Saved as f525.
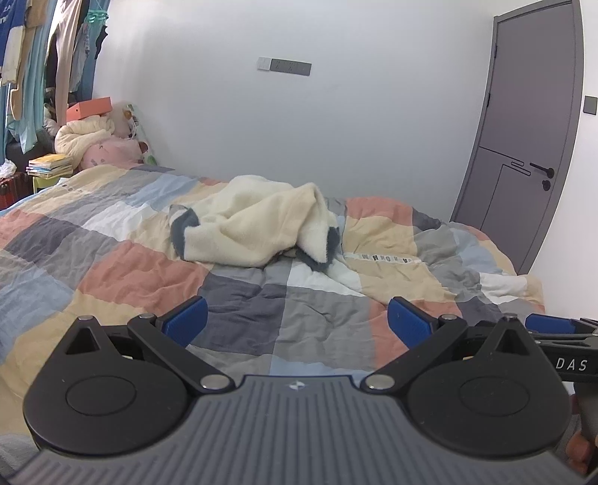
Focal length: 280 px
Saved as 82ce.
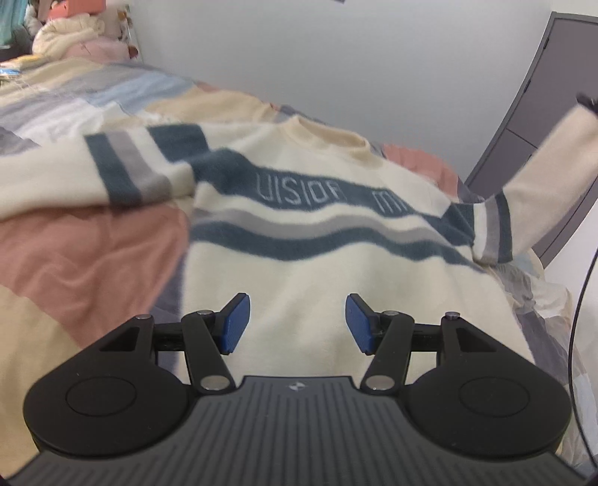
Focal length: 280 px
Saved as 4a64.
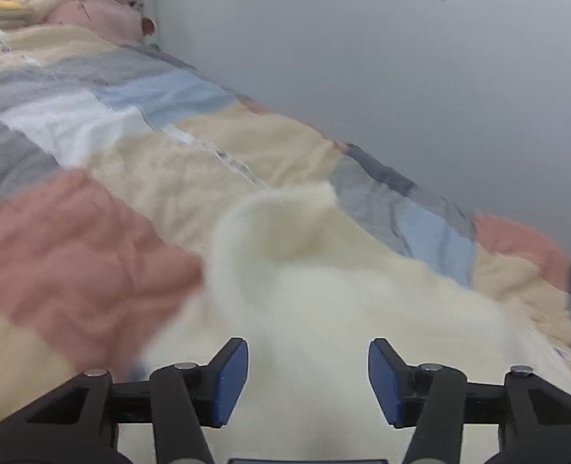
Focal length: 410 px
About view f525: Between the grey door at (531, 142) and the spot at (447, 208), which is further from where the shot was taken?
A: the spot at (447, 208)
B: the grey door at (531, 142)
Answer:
A: the spot at (447, 208)
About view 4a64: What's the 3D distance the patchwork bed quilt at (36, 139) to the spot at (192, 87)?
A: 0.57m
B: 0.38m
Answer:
B: 0.38m
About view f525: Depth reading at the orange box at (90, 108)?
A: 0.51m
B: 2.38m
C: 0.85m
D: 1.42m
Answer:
D: 1.42m
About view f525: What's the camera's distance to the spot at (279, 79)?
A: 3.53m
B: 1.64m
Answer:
B: 1.64m
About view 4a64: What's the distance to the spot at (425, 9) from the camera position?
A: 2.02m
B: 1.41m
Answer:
B: 1.41m
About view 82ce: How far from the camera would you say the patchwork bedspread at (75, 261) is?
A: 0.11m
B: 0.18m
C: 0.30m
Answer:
B: 0.18m
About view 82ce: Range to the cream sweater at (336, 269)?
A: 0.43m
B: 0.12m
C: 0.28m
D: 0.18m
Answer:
C: 0.28m
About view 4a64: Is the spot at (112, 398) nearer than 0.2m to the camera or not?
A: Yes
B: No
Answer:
A: Yes
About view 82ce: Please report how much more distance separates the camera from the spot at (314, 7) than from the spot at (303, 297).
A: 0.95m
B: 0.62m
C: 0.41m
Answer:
A: 0.95m
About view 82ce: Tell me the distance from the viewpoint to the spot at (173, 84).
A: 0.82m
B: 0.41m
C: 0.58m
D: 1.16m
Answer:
C: 0.58m
